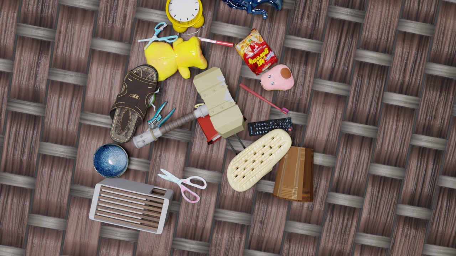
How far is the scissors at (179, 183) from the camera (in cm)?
111.3
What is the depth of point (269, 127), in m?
1.095
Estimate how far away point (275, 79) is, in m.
1.055
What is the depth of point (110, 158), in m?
1.047
